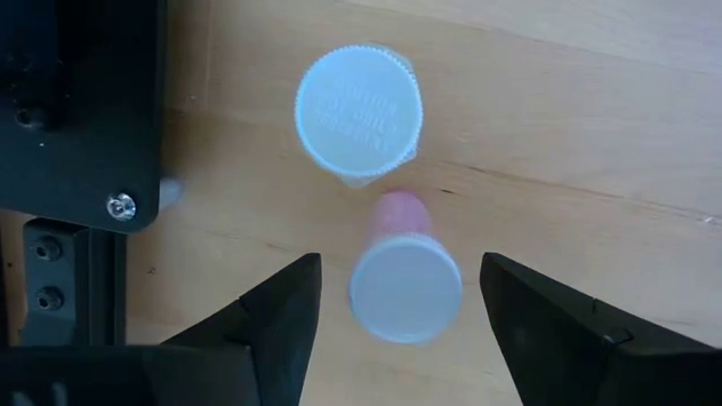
### Estimate, in the real 3D scene, the distance from the ribbed white cap at (360, 109) to the spot at (189, 275). Measure in inches.
4.8 inches

### Which has the larger distance to the camera, the spot at (403, 334) or the spot at (430, 385)?
the spot at (430, 385)

### Depth estimate for the ribbed white cap at (360, 109), please. Measure in inches.
3.0 inches

